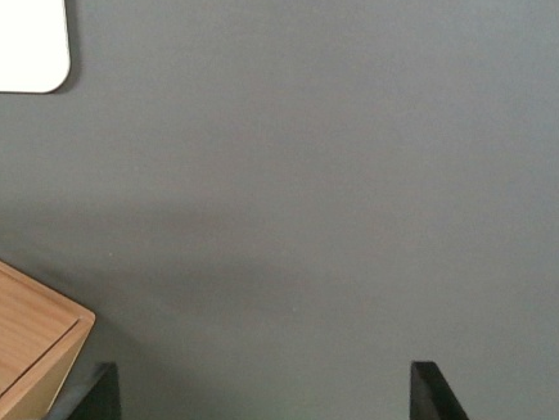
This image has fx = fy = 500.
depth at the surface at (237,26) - 50.2 cm
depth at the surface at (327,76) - 51.1 cm
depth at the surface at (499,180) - 53.0 cm
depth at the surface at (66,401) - 11.9 cm
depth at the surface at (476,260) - 55.9 cm
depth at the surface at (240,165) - 54.5 cm
